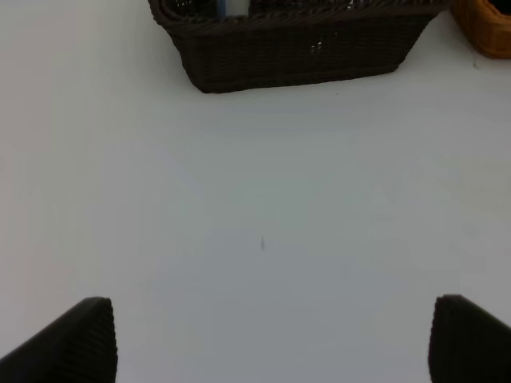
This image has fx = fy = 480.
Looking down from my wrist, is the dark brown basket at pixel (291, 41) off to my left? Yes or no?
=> no
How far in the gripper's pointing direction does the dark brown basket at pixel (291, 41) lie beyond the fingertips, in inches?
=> 15.7
